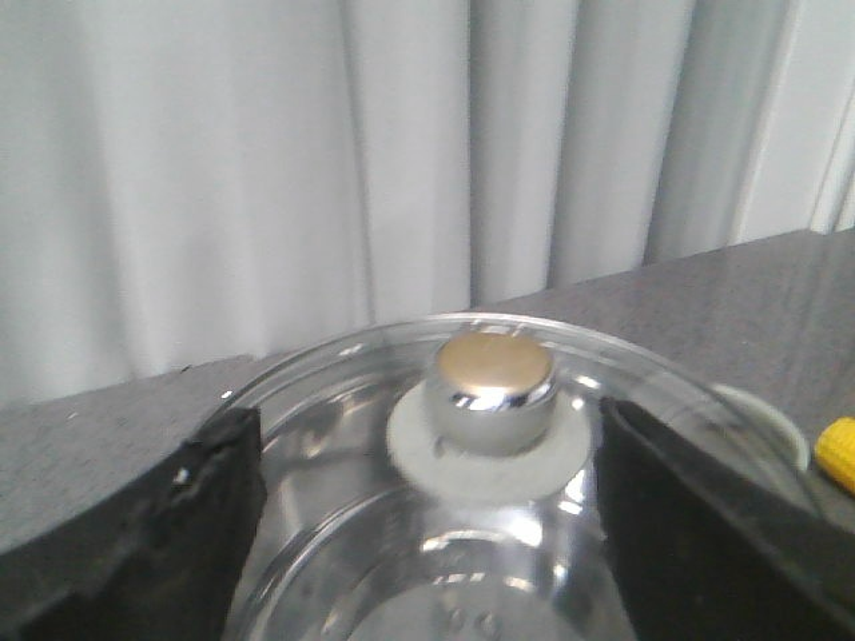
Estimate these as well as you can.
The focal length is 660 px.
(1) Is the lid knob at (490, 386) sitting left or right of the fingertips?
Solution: right
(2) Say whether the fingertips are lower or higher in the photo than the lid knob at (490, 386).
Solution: Lower
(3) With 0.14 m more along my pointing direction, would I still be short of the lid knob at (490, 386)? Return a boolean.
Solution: False
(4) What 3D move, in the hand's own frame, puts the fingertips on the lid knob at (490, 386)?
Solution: 0.020 m to the right, 0.024 m down and 0.079 m forward
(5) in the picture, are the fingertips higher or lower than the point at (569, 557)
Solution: Higher
